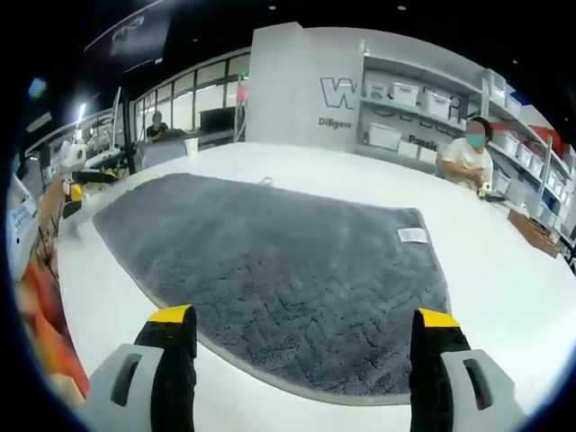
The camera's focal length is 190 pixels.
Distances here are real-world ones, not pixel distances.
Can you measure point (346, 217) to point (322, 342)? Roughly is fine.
about 23 centimeters
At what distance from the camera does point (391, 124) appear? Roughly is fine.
about 212 centimeters
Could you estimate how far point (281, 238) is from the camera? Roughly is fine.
about 26 centimeters
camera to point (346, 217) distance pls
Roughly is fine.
about 32 centimeters
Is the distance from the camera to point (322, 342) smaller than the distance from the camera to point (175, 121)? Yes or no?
yes
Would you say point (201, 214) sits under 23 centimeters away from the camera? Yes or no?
no
